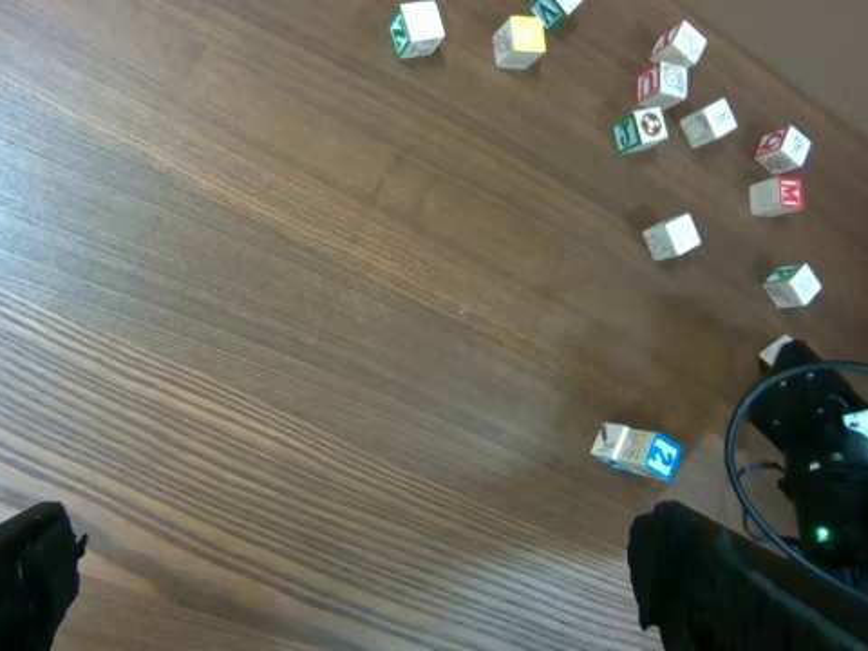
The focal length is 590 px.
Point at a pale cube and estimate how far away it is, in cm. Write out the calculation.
Pixel: (416, 28)
Edges: (390, 32), (442, 26)
Size in pixels = sqrt((442 - 390)^2 + (32 - 26)^2) = 52 px
Physical size ≈ 4.1 cm
Distance from the camera = focal length * physical size / size in pixels = 590 * 4.1 / 52 = 46.5 cm
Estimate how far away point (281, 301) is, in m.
0.44
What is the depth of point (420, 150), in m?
0.48
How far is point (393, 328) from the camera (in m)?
0.46
